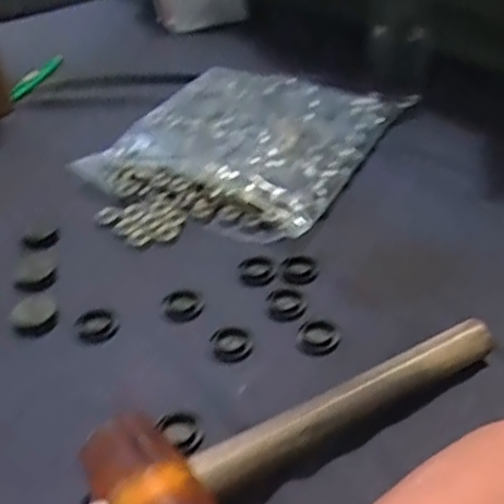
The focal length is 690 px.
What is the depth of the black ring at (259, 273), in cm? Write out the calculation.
Edge pixels: (238, 271), (276, 271)
Actual size ≈ 3.2 cm
Apparent size = 276 - 238 = 38 px
Depth = focal length * actual size / apparent size = 690 * 3.2 / 38 = 58.1 cm
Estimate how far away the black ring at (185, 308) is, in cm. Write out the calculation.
Edge pixels: (161, 306), (204, 306)
Actual size ≈ 3.5 cm
Apparent size = 204 - 161 = 43 px
Depth = focal length * actual size / apparent size = 690 * 3.5 / 43 = 56.2 cm
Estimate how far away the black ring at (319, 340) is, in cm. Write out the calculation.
Edge pixels: (298, 338), (340, 338)
Actual size ≈ 3.3 cm
Apparent size = 340 - 298 = 42 px
Depth = focal length * actual size / apparent size = 690 * 3.3 / 42 = 54.2 cm
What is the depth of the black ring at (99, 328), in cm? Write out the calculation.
Edge pixels: (74, 326), (119, 326)
Actual size ≈ 3.5 cm
Apparent size = 119 - 74 = 45 px
Depth = focal length * actual size / apparent size = 690 * 3.5 / 45 = 53.7 cm
